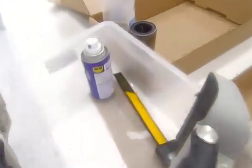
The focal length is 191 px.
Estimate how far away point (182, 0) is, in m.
0.522
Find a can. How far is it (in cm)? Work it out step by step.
Position in the image: (97, 71)
Endpoints: (85, 72), (111, 64)
Span in the image = √((111 − 85)² + (72 − 64)²) = 27 px
Actual span ≈ 4.1 cm
Depth = focal length × actual span / span in the image = 191 × 4.1 / 27 = 29.0 cm
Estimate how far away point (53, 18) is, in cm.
57.4
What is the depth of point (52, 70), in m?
0.333
